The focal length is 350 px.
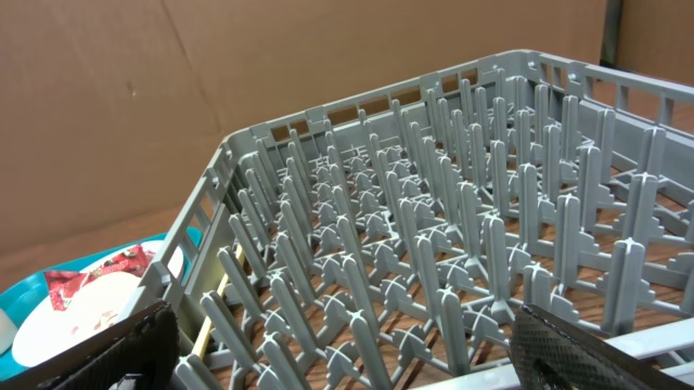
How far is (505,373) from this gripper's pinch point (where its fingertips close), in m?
0.10

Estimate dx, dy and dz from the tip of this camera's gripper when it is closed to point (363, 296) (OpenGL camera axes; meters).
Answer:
(0.015, -0.041, -0.165)

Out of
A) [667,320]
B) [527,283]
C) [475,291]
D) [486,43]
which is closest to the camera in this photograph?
[527,283]

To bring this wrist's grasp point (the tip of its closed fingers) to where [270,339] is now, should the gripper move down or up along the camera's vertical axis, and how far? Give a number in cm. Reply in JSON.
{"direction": "down", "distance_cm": 5.7}

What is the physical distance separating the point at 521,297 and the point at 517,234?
0.08 m

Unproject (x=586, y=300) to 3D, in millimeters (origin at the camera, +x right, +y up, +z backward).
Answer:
(178, -79, -256)

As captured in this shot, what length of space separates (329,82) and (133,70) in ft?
0.98

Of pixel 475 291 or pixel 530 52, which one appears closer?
pixel 475 291

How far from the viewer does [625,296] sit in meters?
0.21

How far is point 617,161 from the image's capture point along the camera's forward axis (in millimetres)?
388

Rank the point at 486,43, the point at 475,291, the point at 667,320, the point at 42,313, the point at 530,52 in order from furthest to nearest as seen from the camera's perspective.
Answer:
the point at 486,43, the point at 530,52, the point at 42,313, the point at 475,291, the point at 667,320

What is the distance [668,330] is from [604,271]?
143mm

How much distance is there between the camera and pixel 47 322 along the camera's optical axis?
40.8 cm

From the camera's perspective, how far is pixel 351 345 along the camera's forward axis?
0.26 m

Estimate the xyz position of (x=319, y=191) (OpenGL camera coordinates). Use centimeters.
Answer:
(-3.3, 0.3, -47.9)

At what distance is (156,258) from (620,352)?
316 mm

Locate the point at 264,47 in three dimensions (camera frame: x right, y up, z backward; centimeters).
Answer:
(-12.2, 22.3, -53.3)

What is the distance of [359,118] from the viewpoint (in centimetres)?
56.9

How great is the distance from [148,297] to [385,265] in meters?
0.21

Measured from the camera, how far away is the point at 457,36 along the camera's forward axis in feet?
1.82

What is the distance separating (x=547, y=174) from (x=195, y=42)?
1.641 feet

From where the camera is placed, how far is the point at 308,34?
531 mm

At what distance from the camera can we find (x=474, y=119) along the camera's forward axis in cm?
53.7

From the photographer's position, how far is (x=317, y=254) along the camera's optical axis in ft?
1.29

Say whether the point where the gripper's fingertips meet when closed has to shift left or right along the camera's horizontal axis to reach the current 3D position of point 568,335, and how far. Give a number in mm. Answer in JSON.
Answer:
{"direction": "right", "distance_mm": 48}

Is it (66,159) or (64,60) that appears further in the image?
(66,159)

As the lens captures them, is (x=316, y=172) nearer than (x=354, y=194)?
No
